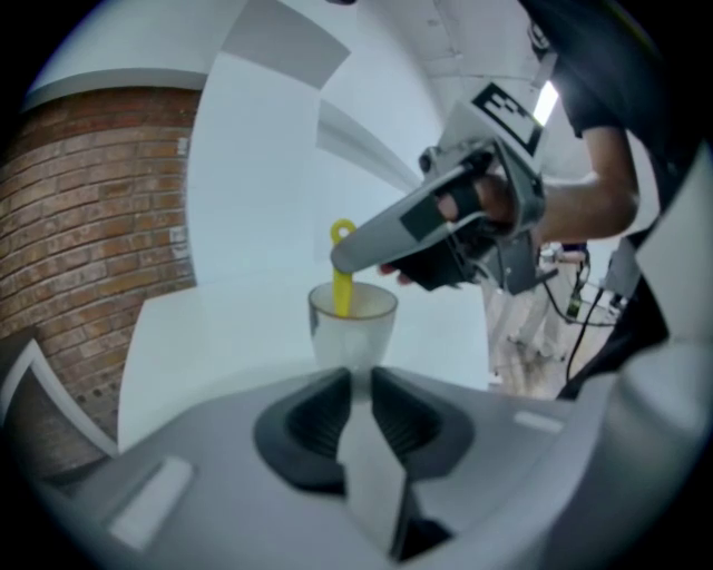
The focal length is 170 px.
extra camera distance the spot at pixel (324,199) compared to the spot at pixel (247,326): 0.573m.
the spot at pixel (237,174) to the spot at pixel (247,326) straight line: 0.415m.
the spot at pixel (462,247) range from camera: 0.136m.
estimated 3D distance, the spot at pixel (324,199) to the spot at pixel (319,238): 0.208m.
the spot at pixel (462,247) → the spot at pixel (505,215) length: 0.053m.
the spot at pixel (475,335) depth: 0.246m.
